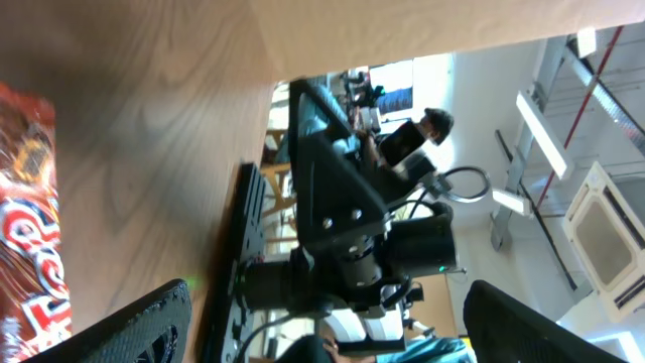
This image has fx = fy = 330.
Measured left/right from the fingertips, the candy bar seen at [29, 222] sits seven inches left.
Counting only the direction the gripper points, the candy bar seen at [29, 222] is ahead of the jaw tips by three inches.
